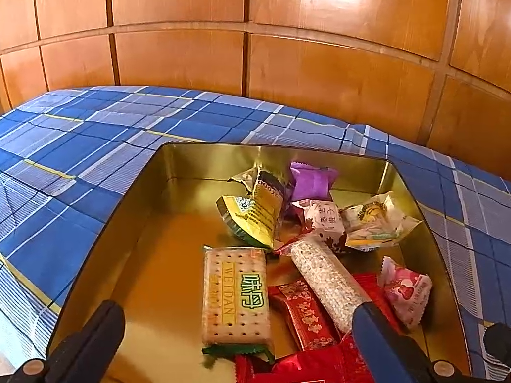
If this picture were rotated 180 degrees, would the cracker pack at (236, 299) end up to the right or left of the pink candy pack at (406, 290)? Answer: right
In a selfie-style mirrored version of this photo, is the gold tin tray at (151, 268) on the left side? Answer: no
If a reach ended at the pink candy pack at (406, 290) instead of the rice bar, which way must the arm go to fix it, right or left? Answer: left
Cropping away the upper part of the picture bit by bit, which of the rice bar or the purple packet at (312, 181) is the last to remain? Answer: the rice bar
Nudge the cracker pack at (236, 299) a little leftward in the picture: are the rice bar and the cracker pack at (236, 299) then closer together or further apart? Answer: further apart
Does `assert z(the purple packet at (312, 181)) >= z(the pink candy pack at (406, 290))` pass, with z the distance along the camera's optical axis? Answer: yes
